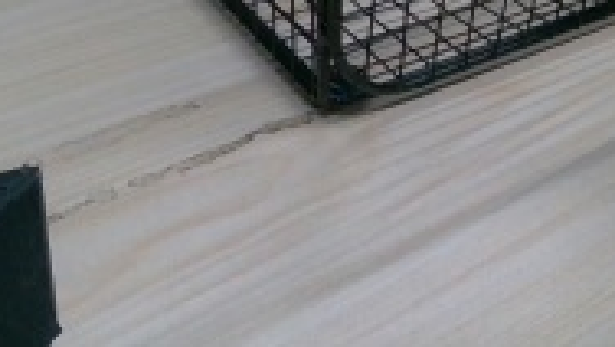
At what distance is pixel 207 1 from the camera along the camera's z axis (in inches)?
10.79

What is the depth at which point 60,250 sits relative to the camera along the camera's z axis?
0.18 m

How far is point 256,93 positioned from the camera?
0.758ft

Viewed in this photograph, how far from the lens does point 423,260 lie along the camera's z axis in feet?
0.59

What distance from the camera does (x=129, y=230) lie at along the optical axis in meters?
0.19

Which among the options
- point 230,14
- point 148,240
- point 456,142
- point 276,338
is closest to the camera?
point 276,338

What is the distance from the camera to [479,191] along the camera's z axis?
19.8cm

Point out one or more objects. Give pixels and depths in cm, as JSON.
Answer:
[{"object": "faint scratch", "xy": [227, 145], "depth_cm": 21.2}]

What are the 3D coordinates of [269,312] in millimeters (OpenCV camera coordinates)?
(-9, 33, 169)

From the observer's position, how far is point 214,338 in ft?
0.54

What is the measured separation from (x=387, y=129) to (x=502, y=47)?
0.06m

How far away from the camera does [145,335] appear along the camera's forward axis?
0.16 metres

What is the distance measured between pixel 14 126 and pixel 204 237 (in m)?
0.08

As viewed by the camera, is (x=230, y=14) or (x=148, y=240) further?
(x=230, y=14)

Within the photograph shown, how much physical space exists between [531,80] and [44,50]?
0.17m

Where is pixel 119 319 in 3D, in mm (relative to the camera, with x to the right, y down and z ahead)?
(-44, 34, 167)

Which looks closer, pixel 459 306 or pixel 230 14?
pixel 459 306

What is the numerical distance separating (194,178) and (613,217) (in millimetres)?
115
